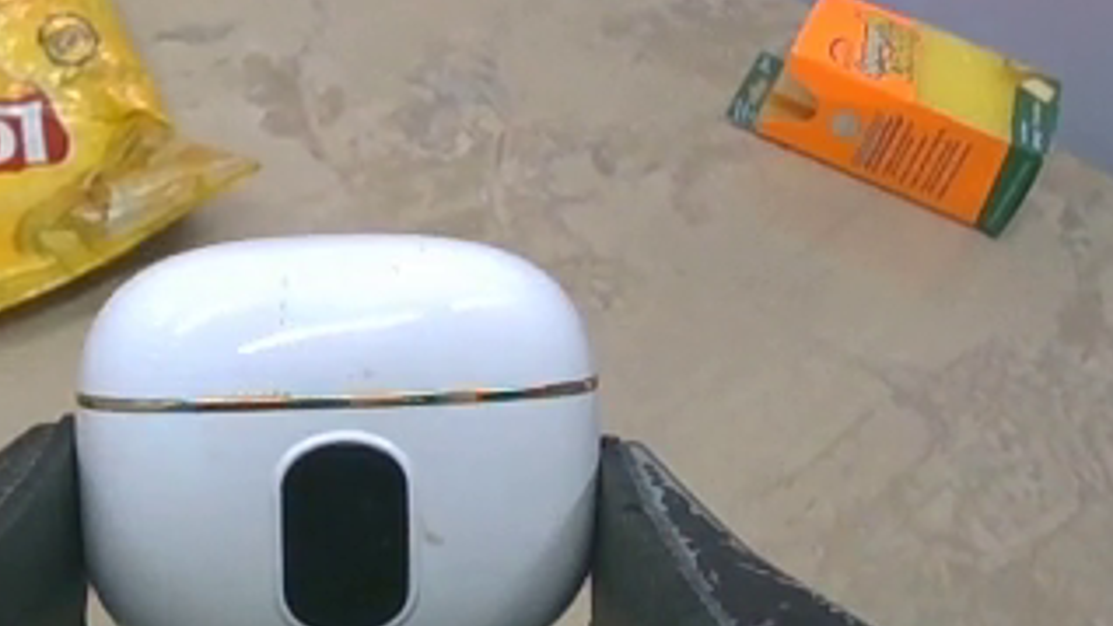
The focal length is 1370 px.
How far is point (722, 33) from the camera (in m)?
0.689
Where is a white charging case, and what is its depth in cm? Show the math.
Position in the image: (341, 431)
Endpoints: (82, 463), (596, 446)
Size in the image = sqrt((596 - 82)**2 + (463 - 446)**2) = 514 px
Real size ~ 5.0 cm
Depth = focal length * real size / size in the image = 1370 * 5.0 / 514 = 13.3 cm
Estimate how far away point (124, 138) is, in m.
0.521
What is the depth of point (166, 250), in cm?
50.5
